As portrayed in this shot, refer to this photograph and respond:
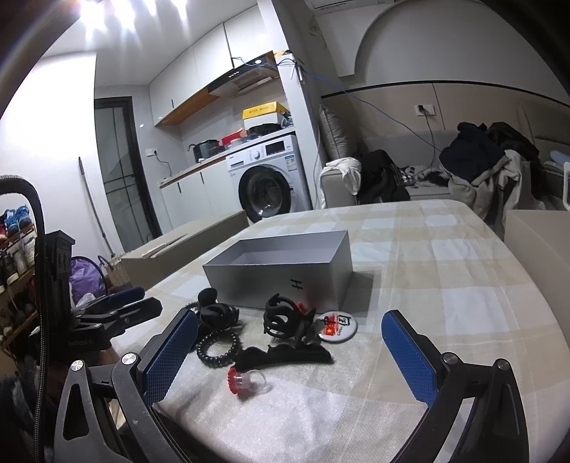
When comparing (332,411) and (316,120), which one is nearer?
(332,411)

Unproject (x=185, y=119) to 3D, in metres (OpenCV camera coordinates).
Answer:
(-1.353, -1.639, 2.241)

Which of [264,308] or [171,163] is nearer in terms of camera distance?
[264,308]

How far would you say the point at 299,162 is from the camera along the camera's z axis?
56.41 inches

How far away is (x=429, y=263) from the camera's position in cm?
26.8

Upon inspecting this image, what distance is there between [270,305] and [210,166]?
192.1 cm

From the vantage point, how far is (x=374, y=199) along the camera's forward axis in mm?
1124

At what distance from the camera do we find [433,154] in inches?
50.49

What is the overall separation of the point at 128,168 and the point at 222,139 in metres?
1.13

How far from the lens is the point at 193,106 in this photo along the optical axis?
1.95 meters

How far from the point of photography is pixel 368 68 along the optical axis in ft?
4.43

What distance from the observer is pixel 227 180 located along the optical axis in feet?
5.85

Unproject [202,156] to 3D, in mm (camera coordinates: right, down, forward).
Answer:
(-846, -858, 1847)

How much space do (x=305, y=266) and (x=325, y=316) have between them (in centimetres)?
5.7

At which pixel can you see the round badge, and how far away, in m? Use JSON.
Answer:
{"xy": [337, 326], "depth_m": 0.204}

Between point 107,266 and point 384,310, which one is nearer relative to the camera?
point 384,310

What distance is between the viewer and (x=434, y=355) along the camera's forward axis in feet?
0.21

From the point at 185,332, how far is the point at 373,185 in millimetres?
1288
